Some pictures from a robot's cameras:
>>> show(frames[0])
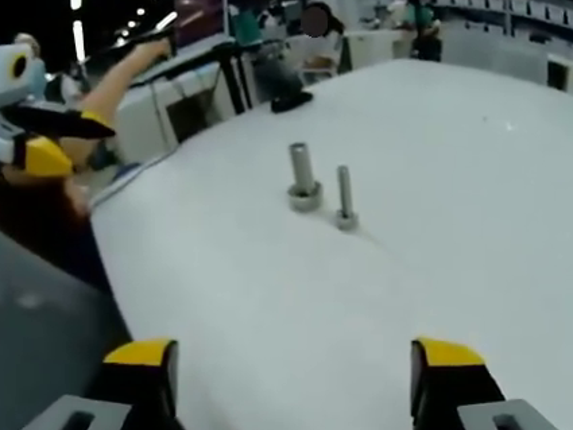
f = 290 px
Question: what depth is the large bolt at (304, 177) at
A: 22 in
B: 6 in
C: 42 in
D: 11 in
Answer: D

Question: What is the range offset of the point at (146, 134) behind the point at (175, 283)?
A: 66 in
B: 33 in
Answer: A

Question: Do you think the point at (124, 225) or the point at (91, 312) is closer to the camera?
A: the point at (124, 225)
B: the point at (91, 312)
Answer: B

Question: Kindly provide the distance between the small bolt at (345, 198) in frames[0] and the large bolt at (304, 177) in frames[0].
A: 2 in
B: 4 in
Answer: A

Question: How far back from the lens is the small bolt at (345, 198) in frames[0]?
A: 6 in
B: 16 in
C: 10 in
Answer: C

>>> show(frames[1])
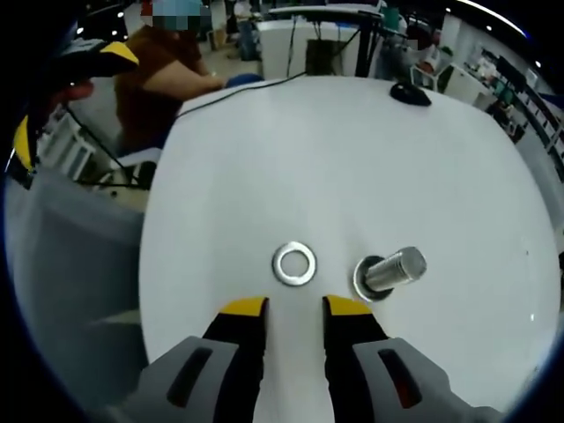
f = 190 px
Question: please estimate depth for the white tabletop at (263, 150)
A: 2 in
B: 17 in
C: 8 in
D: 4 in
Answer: C

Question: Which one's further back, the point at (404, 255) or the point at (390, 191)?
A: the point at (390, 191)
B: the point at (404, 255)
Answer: A

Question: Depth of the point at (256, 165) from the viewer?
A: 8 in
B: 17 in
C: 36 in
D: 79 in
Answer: A

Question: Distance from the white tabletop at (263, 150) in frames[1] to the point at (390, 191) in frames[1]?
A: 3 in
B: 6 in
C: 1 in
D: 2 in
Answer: B

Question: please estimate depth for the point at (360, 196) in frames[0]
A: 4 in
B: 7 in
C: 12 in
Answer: C

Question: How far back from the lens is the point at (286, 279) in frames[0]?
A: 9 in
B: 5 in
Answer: A

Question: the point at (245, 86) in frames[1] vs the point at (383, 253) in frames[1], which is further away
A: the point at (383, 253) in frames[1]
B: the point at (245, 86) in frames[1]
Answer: B

